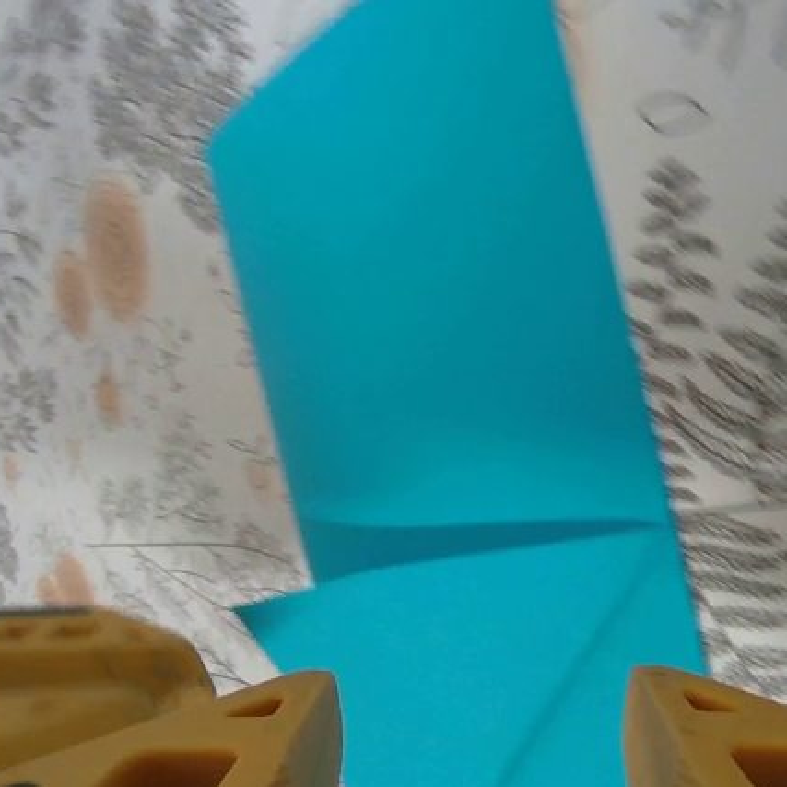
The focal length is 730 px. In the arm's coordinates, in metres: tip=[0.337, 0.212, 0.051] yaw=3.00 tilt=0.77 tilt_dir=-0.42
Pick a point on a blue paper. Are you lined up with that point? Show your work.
Blue paper: at (406, 188)
Where the gripper would land if lowered vertically: (634, 606)
Gap right in the picture ~ -0.050 m
Gap up in the picture ~ 0.068 m
Picture right, in the arm's axes = (cos(yaw), sin(yaw)) = (cos(3.00), sin(3.00)) = (-0.990, 0.141)
Picture up, in the arm's axes = (-sin(yaw), cos(yaw)) = (-0.141, -0.990)
Move = gap right * picture right + gap up * picture up = -0.050 * (-0.990, 0.141) + 0.068 * (-0.141, -0.990) = (0.040, -0.074) m
Goal = tip + move = (0.337, 0.212) + (0.040, -0.074) = (0.377, 0.138) m
Length of the move = sqrt(0.040**2 + (-0.074)**2) = 0.084 m
Lined up (within 0.02 m)? 0.084 >= 0.02, so no
